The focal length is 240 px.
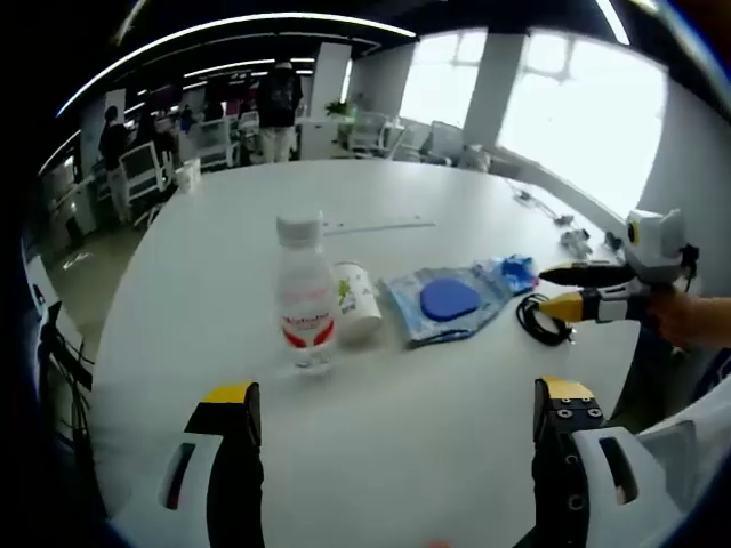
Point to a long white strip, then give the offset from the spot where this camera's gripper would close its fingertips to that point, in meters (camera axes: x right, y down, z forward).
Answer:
(378, 226), offset (-0.020, -0.170, 0.396)

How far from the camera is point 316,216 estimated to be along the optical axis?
150 millimetres

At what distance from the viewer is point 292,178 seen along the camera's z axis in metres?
0.69

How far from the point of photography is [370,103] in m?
4.46

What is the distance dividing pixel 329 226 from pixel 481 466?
0.48m

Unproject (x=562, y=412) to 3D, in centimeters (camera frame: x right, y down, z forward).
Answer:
(6.6, 5.0, 6.4)

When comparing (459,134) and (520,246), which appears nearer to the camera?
(520,246)

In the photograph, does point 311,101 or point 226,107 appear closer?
point 226,107

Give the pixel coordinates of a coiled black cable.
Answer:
(541, 319)

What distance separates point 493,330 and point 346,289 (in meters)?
0.23

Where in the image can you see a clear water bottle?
[305,297]

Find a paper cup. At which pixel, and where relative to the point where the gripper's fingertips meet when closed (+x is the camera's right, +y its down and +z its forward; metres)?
(355,300), offset (-0.034, -0.029, 0.140)

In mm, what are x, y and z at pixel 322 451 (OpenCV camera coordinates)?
(-63, 162, 183)

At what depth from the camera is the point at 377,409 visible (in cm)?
22.9

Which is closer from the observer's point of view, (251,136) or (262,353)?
(262,353)

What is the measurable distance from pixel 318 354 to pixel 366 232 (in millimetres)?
326

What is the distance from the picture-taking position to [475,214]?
70.7 cm

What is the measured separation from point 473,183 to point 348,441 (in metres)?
1.13

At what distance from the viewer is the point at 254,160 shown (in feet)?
7.61

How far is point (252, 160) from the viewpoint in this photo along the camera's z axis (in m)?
2.33

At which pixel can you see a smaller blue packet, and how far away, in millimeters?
[516, 274], 451 millimeters

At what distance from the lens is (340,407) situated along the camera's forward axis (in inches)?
8.80
